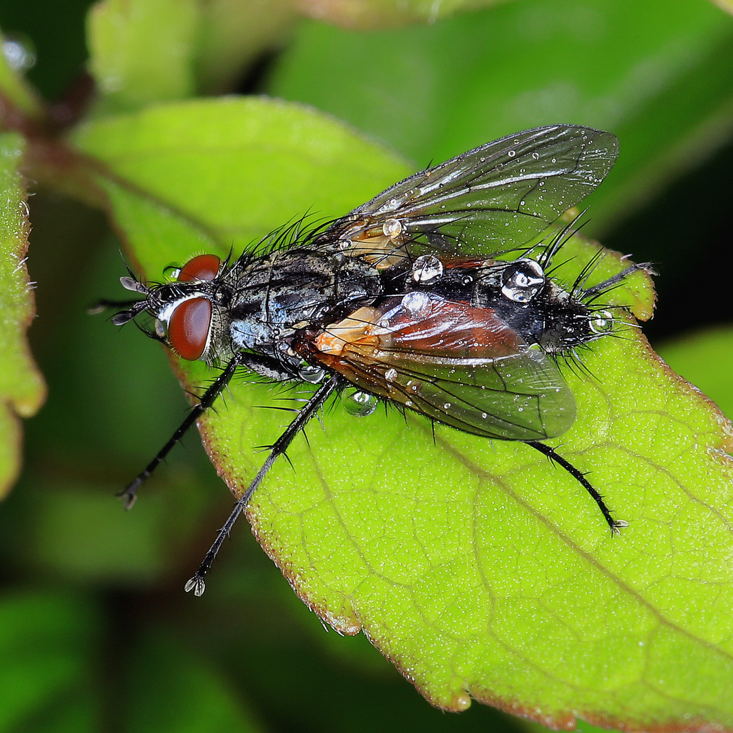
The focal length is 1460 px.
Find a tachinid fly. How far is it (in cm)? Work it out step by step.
Position in the image: (408, 301)
Opposite edges: (118, 323), (645, 266)
Apparent span = √((645 - 118)² + (323 - 266)²) = 530 px
Physical span ≈ 1.1 cm
Depth = focal length × physical span / apparent span = 1460 × 1.1 / 530 = 3.0 cm
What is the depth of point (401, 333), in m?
0.028
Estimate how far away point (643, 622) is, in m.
0.022
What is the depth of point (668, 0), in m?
0.031
